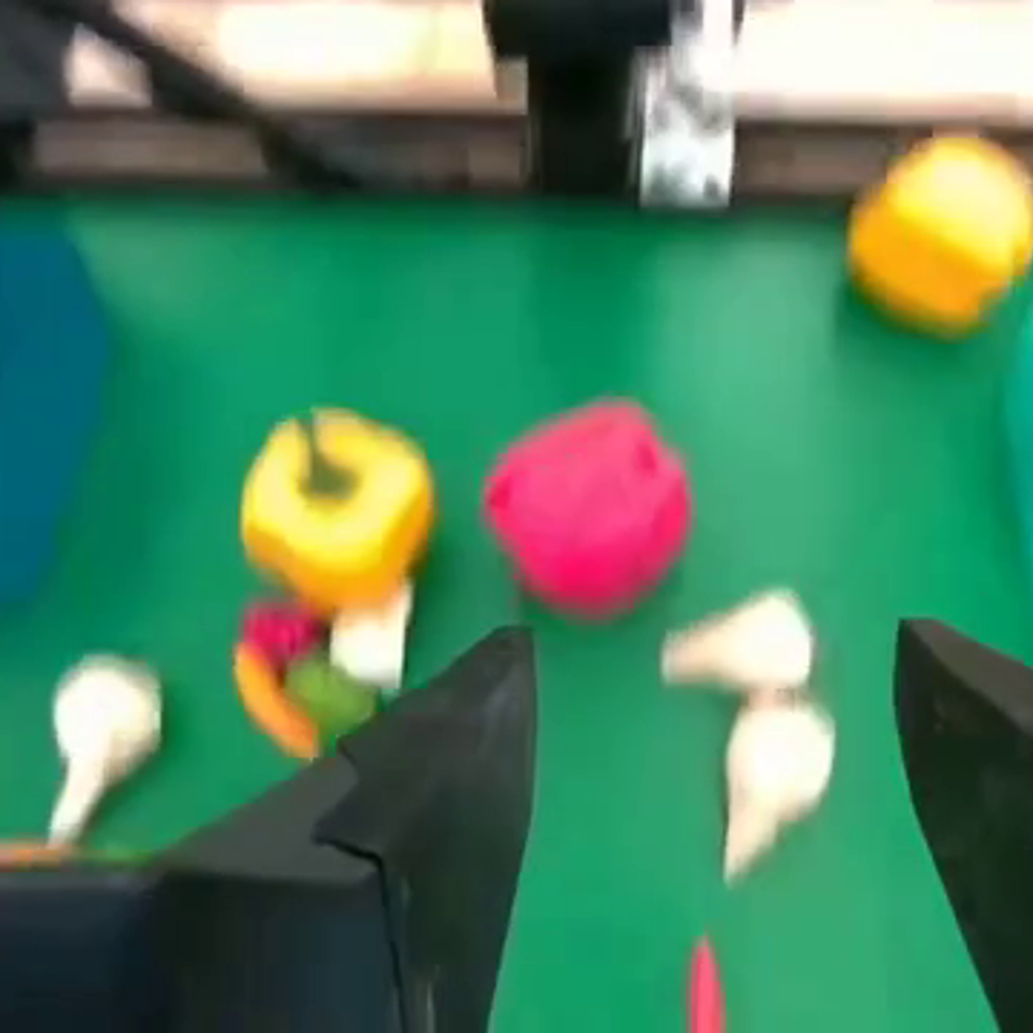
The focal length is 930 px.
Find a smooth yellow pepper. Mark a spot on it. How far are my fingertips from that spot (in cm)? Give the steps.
Where the fingertips would meet: pixel (695, 670), depth ≈ 10.9 cm
Smooth yellow pepper: pixel (334, 540), depth ≈ 37.2 cm
Ahead = object depth − fingertip depth = 37.2 − 10.9 = 26.3 cm
Right of the fingertips ≈ -11.9 cm
Down from the fingertips ≈ -0.7 cm
Straight-line distance = √(ahead² + right² + down²) = √(26.3² + (-11.9)² + (-0.7)²) = 28.9 cm
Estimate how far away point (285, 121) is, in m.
0.51
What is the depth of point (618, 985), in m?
0.38
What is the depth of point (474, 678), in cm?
8.8
